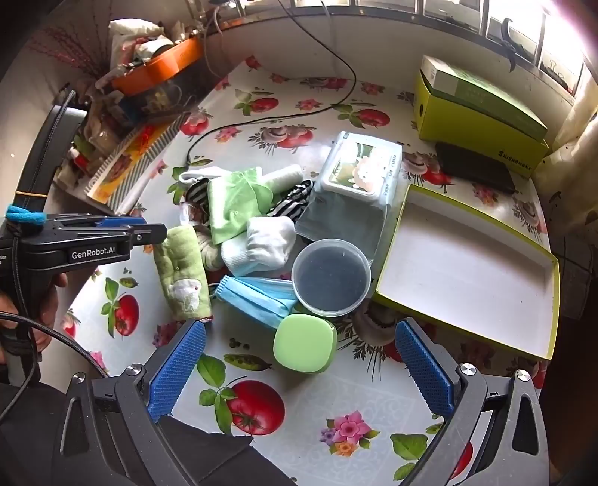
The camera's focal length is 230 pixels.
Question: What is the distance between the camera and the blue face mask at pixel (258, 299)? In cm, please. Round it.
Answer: 23 centimetres

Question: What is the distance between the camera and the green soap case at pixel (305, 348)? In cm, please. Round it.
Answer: 18 centimetres

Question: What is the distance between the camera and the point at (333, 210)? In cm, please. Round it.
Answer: 24 centimetres

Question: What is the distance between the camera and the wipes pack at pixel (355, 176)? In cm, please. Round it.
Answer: 23 centimetres

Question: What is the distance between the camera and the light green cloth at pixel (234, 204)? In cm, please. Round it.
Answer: 26 centimetres

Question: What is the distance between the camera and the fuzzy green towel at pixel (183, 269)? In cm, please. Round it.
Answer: 23 centimetres

